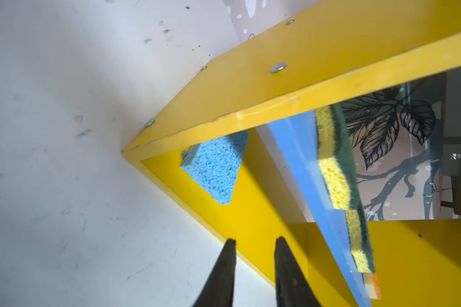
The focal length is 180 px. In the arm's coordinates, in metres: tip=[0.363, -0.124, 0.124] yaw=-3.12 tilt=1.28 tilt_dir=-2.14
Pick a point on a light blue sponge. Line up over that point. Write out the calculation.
Light blue sponge: pixel (212, 162)
Spot straight below the gripper: (121, 245)
Error right in the picture ≈ 0.061 m
Error up in the picture ≈ 0.078 m
Picture right, in the arm's axes = (cos(yaw), sin(yaw)) = (cos(-3.12), sin(-3.12)) = (-1.000, -0.022)
Picture up, in the arm's axes = (-sin(yaw), cos(yaw)) = (0.022, -1.000)
Move = error right × picture right + error up × picture up = 0.061 × (-1.000, -0.022) + 0.078 × (0.022, -1.000) = (-0.059, -0.079) m
Goal = tip + move = (0.363, -0.124) + (-0.059, -0.079) = (0.304, -0.203) m
Distance to move = √((-0.059)² + (-0.079)²) = 0.099 m
Lined up already (within 0.02 m)? 0.099 ≥ 0.02, so no
